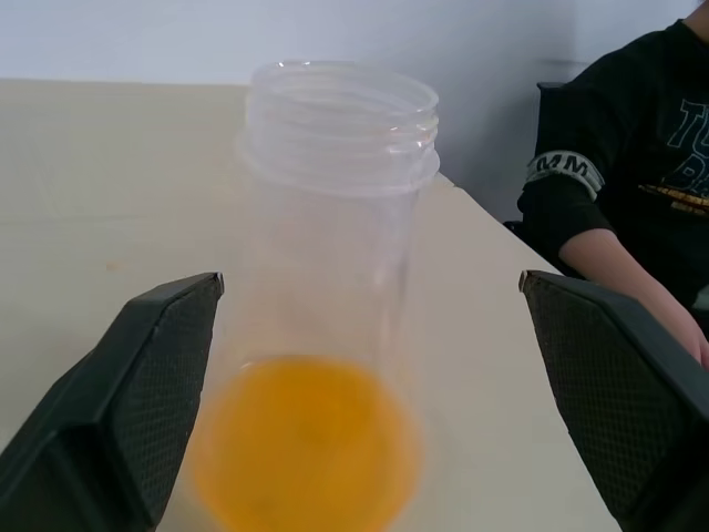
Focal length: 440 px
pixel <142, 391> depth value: 6 cm.
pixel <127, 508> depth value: 6 cm.
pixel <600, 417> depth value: 7 cm.
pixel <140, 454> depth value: 6 cm.
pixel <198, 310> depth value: 9 cm.
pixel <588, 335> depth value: 7 cm.
